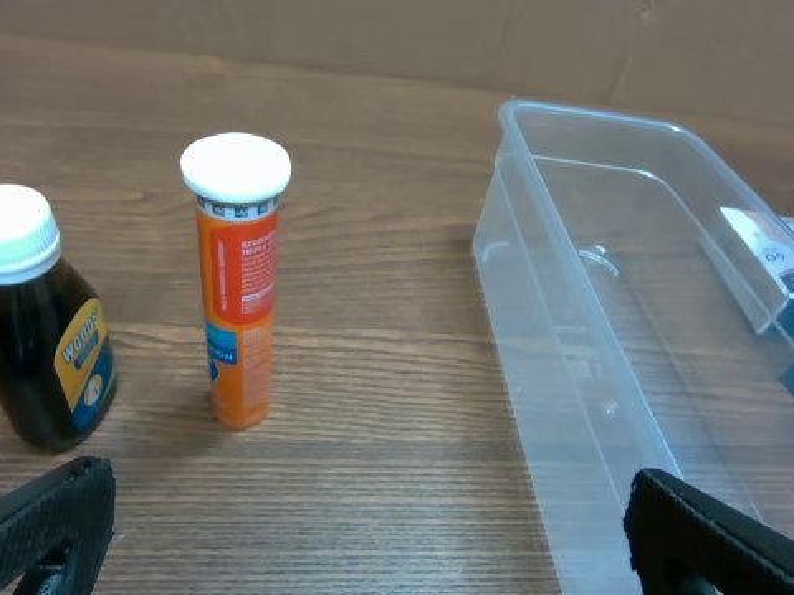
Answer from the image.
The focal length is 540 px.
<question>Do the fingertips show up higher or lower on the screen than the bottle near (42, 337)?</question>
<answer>Lower</answer>
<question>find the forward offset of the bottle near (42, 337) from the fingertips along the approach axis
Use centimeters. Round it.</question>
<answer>9 centimetres</answer>
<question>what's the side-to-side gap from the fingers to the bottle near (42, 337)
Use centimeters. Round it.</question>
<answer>Left: 12 centimetres</answer>
